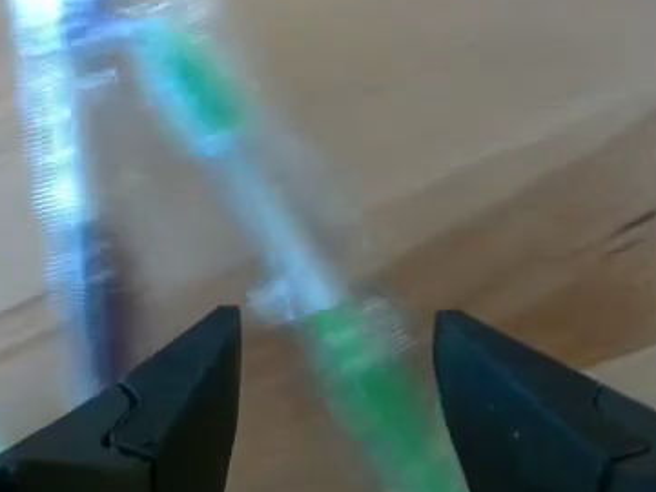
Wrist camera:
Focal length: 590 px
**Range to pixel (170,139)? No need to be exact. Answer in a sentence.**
It's roughly 117 mm from the lens.

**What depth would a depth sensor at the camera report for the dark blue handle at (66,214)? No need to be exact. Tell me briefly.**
Around 121 mm.

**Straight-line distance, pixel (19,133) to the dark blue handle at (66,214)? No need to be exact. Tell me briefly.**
20 mm or so.

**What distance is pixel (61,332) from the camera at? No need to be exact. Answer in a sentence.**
I'd estimate 123 mm.

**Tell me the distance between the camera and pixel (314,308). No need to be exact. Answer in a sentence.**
I'd estimate 117 mm.

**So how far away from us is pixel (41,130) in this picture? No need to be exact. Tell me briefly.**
Somewhere near 120 mm.

